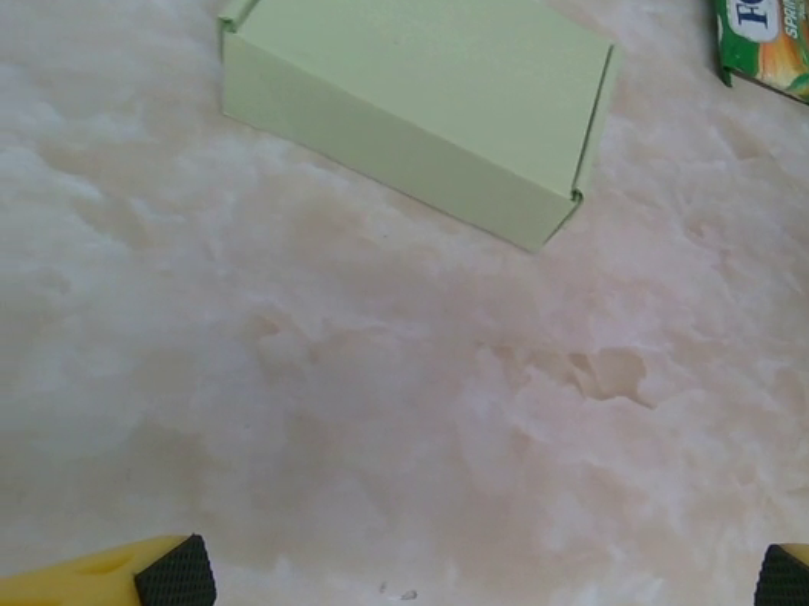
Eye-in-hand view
### Which way along the left-right axis of the frame is the hand from the snack packet @ (805, 39)?
left

### Toward which side edge of the image should the folded green box @ (414, 101) be moved to line up with the gripper?
right

### So to get the snack packet @ (805, 39) to the folded green box @ (414, 101), are we moving it closer to the camera or farther from the camera?
closer

